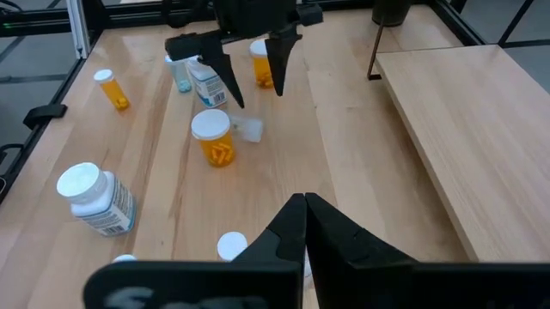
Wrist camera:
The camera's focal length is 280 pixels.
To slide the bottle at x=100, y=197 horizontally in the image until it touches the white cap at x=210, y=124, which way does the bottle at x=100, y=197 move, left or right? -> Right
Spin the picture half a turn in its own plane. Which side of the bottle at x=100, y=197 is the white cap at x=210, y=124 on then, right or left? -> Left
